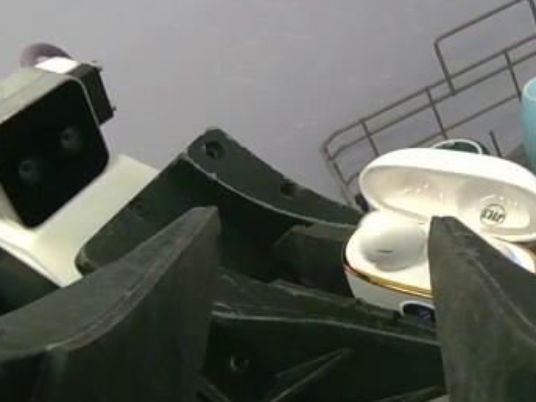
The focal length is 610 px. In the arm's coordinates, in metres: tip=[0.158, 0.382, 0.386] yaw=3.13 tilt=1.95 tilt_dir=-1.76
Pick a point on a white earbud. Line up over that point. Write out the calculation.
White earbud: at (390, 239)
Where the gripper would land: (377, 334)
Offset right in the picture ≈ 0.013 m
Offset up in the picture ≈ 0.012 m
Picture right, in the arm's axes = (cos(yaw), sin(yaw)) = (cos(3.13), sin(3.13)) = (-1.000, 0.012)
Picture up, in the arm's axes = (-sin(yaw), cos(yaw)) = (-0.012, -1.000)
Move = offset right × picture right + offset up × picture up = 0.013 × (-1.000, 0.012) + 0.012 × (-0.012, -1.000) = (-0.013, -0.012) m
Goal = tip + move = (0.158, 0.382) + (-0.013, -0.012) = (0.145, 0.370) m
Distance to move = √((-0.013)² + (-0.012)²) = 0.018 m
Lined up before the move (within 0.02 m)? 0.018 < 0.02, so yes
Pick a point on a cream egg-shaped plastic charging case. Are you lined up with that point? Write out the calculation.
Cream egg-shaped plastic charging case: at (491, 192)
Where the gripper would land: (377, 334)
Offset right in the picture ≈ 0.042 m
Offset up in the picture ≈ 0.009 m
Picture right, in the arm's axes = (cos(yaw), sin(yaw)) = (cos(3.13), sin(3.13)) = (-1.000, 0.012)
Picture up, in the arm's axes = (-sin(yaw), cos(yaw)) = (-0.012, -1.000)
Move = offset right × picture right + offset up × picture up = 0.042 × (-1.000, 0.012) + 0.009 × (-0.012, -1.000) = (-0.042, -0.008) m
Goal = tip + move = (0.158, 0.382) + (-0.042, -0.008) = (0.116, 0.374) m
Distance to move = √((-0.042)² + (-0.008)²) = 0.043 m
Lined up (within 0.02 m)? 0.043 ≥ 0.02, so no
